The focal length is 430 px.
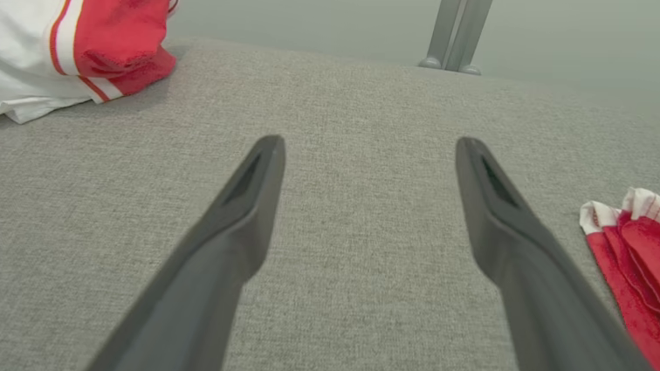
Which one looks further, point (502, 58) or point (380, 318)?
point (502, 58)

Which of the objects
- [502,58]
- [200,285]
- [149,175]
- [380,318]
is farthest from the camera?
[502,58]

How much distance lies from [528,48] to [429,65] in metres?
0.166

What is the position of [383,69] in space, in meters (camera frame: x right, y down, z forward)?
(0.051, -0.109, 0.388)

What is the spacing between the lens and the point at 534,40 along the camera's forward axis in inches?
25.87

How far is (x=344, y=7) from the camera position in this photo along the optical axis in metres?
0.646

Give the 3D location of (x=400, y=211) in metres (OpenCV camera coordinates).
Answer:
(0.040, 0.014, 0.242)

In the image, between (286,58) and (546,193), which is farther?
(286,58)

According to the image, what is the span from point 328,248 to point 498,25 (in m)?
0.580

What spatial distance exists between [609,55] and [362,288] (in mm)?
700

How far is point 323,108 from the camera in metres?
0.310

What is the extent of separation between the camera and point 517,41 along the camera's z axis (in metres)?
0.661

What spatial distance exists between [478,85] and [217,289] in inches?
14.19

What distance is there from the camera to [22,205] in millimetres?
223

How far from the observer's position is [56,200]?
0.227m

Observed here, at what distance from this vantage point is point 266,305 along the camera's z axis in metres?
0.197

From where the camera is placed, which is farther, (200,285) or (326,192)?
(326,192)

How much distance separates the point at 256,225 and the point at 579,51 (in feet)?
2.487

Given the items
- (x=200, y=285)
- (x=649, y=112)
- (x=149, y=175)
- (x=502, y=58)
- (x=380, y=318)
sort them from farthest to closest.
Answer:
(x=502, y=58)
(x=649, y=112)
(x=149, y=175)
(x=380, y=318)
(x=200, y=285)

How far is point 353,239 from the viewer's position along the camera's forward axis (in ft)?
0.738

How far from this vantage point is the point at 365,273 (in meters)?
0.212

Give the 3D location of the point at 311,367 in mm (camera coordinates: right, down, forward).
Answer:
(-7, 72, 181)

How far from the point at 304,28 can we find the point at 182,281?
65.9 cm
